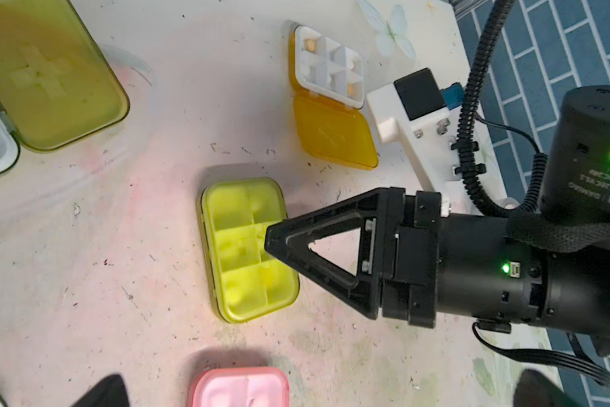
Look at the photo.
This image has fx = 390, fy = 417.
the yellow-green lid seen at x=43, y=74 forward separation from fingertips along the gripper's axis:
18.7 cm
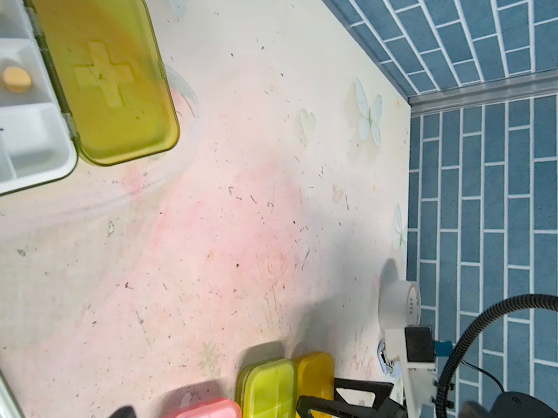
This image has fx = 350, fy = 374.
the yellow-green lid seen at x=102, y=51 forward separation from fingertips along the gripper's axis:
17.2 cm
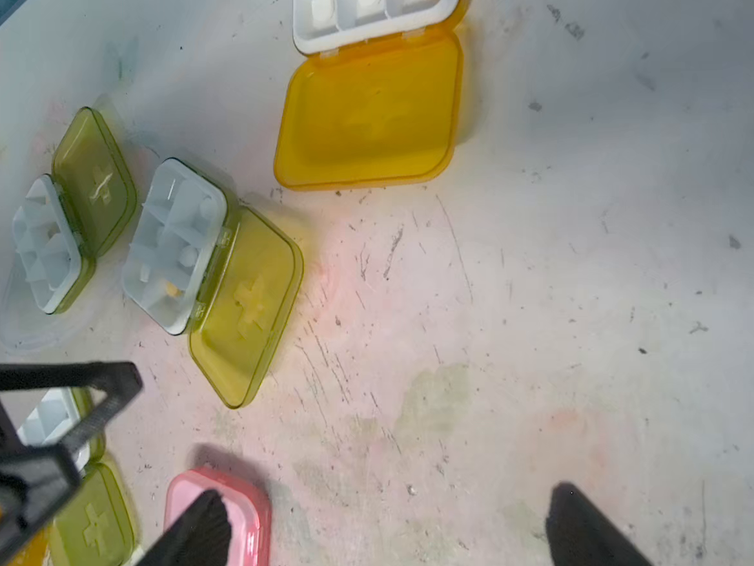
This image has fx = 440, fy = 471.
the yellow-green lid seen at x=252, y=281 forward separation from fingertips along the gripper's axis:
16.6 cm
